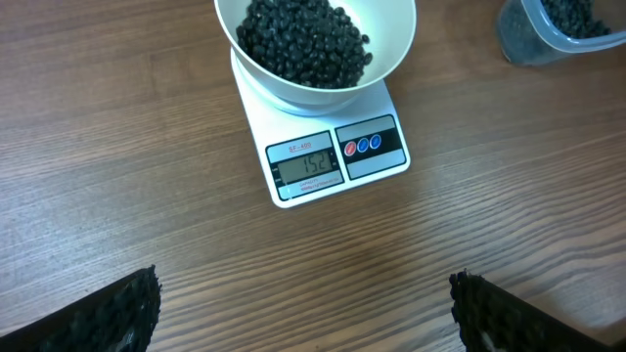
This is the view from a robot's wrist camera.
fingers to the scale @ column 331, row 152 how far That's about 0.231 metres.
Please estimate the fingertips' distance from the white bowl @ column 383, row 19. 0.290 metres from the fingertips.
Should you shift left or right to be lined up with the display? The display? left.
What's the remaining forward stroke to the display? 0.211 metres forward.
